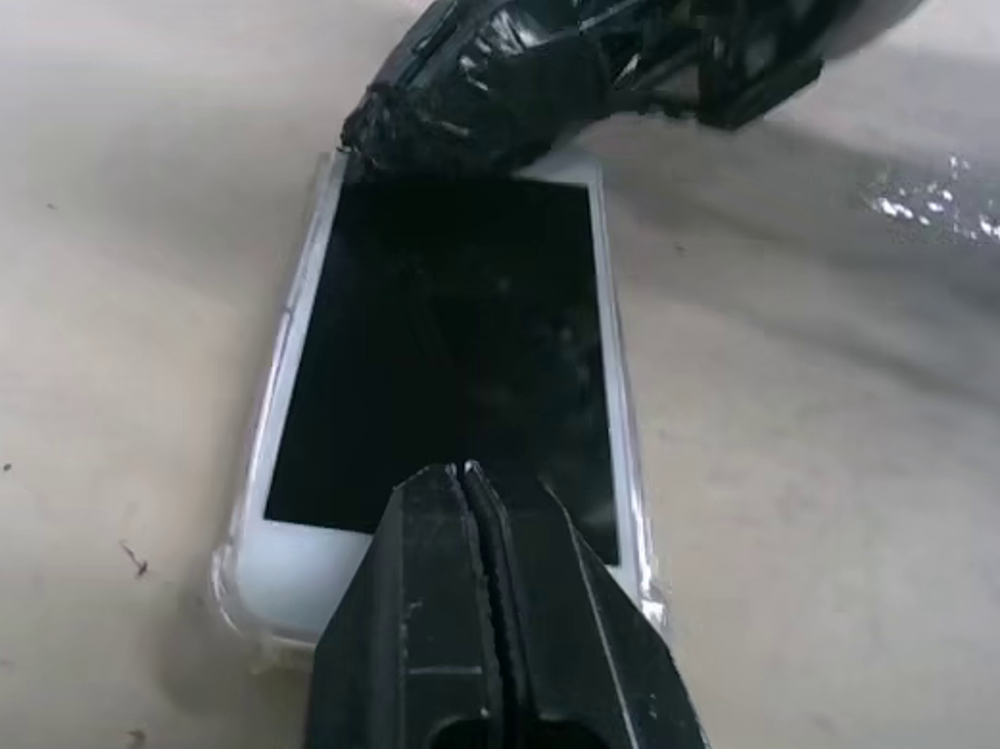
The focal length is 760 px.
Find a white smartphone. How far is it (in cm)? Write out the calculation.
Location: (461, 373)
Endpoints: (260, 402), (626, 384)
Apparent size = √((626 - 260)² + (402 - 384)²) = 366 px
Actual size ≈ 6.2 cm
Distance from the camera = focal length · actual size / apparent size = 760 · 6.2 / 366 = 12.9 cm
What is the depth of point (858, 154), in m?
0.197
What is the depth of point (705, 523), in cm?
11.3
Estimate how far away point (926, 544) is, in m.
0.116
